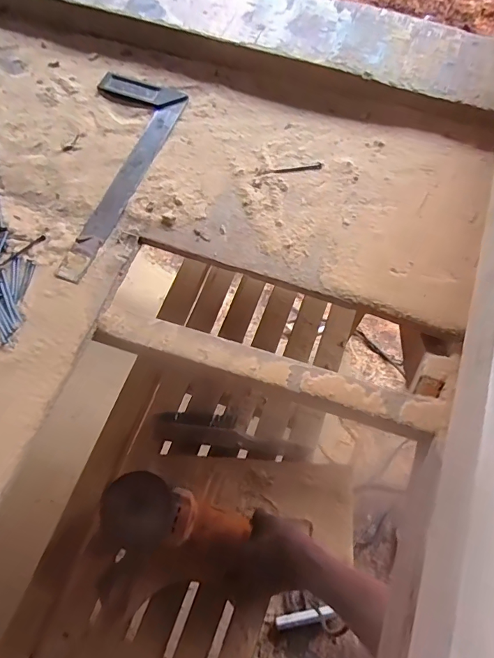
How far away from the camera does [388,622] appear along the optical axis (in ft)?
1.04

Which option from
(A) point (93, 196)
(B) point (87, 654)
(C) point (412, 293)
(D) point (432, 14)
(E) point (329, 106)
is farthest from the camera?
(D) point (432, 14)

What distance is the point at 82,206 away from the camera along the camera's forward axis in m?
0.42

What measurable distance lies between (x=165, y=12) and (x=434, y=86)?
31.7 cm

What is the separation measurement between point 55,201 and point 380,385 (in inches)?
14.46

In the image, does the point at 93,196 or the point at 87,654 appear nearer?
the point at 93,196

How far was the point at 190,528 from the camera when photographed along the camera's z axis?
0.54 meters

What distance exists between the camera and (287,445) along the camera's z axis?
638 mm

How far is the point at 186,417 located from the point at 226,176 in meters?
0.37

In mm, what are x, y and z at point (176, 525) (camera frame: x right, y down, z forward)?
(-92, 258, 545)

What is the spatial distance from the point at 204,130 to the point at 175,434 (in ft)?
1.40

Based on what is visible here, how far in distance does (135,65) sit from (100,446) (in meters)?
0.51

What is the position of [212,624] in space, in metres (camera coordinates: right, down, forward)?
(-0.046, 0.396, 0.553)

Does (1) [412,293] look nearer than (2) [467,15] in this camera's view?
Yes

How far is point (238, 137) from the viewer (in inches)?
17.70

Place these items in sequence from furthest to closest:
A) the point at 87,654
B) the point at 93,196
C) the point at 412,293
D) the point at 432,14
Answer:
the point at 432,14 > the point at 87,654 > the point at 93,196 > the point at 412,293

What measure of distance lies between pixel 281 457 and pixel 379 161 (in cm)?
43.0

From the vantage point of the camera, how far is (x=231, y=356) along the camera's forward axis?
1.223 ft

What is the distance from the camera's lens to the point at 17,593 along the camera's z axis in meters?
0.54

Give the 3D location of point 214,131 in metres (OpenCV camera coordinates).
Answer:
(-0.036, -0.217, 0.455)

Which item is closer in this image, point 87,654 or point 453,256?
point 453,256

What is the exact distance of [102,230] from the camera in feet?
1.34

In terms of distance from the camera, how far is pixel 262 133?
1.488 ft
